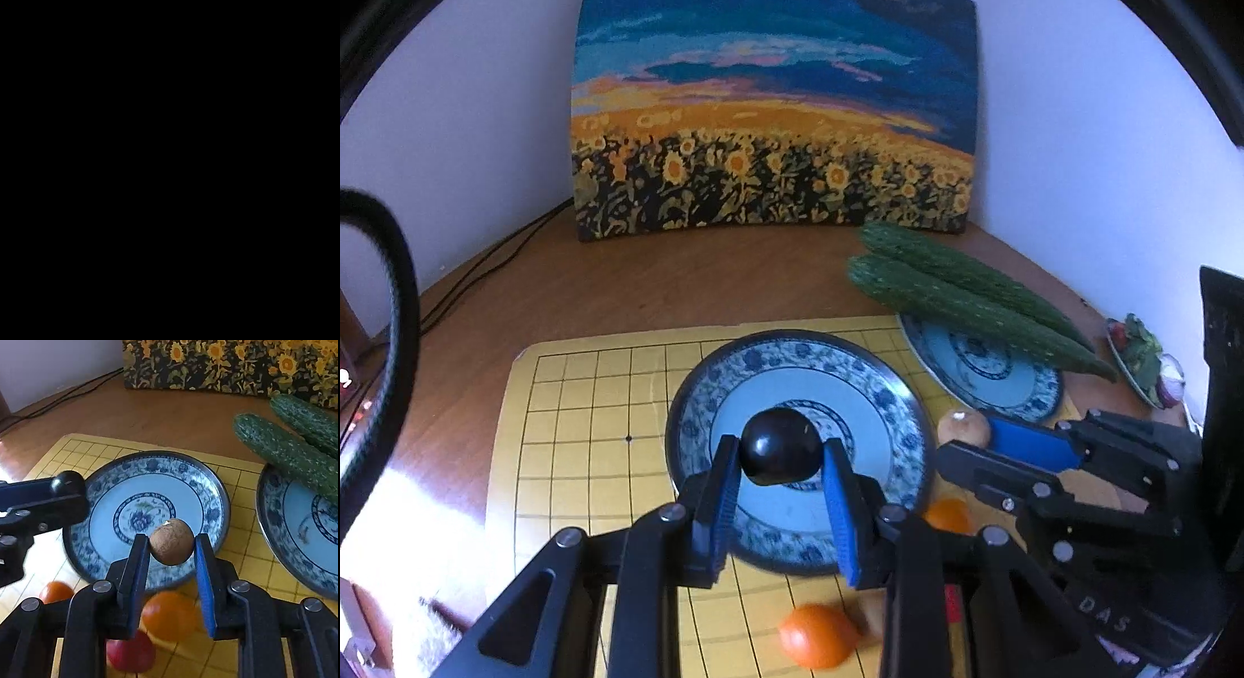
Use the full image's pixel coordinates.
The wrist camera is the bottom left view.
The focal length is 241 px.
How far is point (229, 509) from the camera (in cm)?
18.7
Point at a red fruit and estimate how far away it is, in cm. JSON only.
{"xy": [132, 653], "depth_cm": 11.4}
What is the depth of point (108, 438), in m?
0.305
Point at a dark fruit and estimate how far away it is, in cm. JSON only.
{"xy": [67, 484], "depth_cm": 14.5}
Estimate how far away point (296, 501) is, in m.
0.195
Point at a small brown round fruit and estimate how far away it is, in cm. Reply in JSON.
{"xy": [171, 541], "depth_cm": 10.9}
